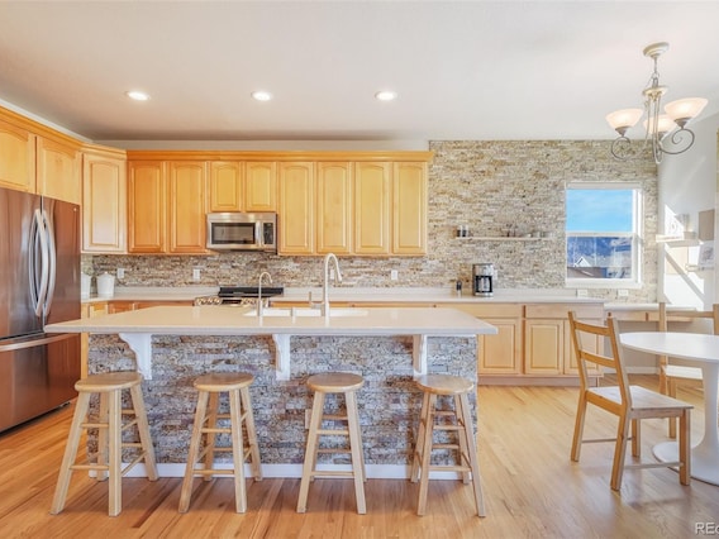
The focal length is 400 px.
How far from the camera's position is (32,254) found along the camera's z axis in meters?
2.96

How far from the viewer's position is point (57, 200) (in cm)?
323

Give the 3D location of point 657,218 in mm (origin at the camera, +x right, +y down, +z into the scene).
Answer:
(3320, -570, 4334)

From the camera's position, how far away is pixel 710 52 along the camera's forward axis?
8.28ft

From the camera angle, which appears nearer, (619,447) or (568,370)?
(619,447)

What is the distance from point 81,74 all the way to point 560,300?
4453 mm

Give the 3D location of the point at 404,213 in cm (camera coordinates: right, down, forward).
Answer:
(48, -59, 419)

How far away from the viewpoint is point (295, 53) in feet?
8.65

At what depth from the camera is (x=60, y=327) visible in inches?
76.2

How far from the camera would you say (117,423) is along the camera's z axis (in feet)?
6.27

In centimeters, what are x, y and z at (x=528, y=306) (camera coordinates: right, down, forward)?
(166, 37, 387)

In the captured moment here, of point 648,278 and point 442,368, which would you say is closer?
point 442,368

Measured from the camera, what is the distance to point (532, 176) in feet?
14.4

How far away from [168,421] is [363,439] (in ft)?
3.54

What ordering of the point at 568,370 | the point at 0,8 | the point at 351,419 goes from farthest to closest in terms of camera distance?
the point at 568,370, the point at 0,8, the point at 351,419

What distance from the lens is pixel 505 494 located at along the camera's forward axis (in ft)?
6.66

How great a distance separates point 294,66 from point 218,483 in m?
2.66

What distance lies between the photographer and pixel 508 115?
12.0 ft

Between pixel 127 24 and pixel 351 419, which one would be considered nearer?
pixel 351 419

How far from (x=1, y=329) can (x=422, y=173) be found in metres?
3.66

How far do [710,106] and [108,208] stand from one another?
5.69m

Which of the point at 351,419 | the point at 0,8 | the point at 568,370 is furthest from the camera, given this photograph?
the point at 568,370

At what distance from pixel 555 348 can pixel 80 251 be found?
14.5ft
